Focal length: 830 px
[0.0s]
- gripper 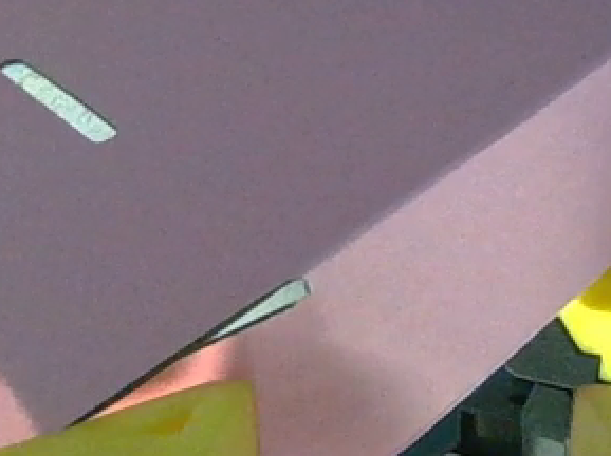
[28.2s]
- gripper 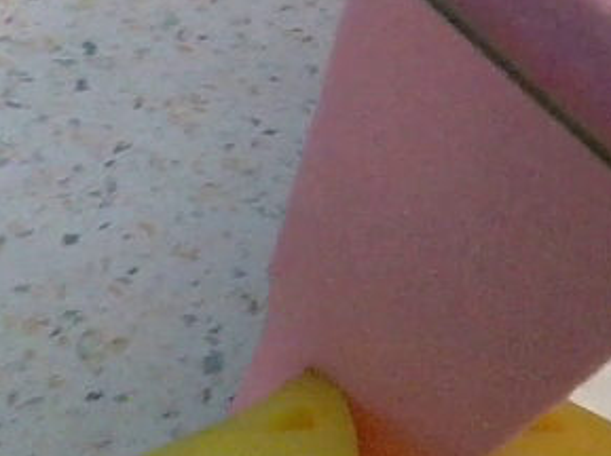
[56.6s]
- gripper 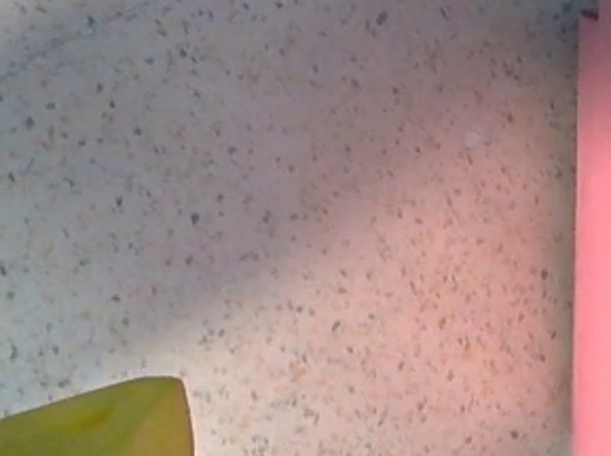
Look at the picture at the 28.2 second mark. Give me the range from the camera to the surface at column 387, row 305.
The surface at column 387, row 305 sits about 7.4 centimeters away.
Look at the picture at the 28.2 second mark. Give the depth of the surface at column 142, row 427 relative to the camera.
Around 16.0 centimeters.
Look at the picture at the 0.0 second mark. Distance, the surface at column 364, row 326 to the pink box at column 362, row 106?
I'd say 3.2 centimeters.
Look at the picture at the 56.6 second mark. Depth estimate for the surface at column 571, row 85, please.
Around 34.6 centimeters.
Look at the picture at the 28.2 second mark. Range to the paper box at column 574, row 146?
Approximately 5.1 centimeters.
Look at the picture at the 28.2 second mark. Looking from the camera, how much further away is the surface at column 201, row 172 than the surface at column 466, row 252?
It's 12.7 centimeters farther away.
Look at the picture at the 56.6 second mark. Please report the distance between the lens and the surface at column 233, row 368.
It's about 33.4 centimeters away.
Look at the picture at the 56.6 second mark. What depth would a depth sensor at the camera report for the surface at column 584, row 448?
Approximately 36.1 centimeters.
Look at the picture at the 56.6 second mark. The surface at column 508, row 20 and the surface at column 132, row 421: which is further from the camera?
I think the surface at column 508, row 20.
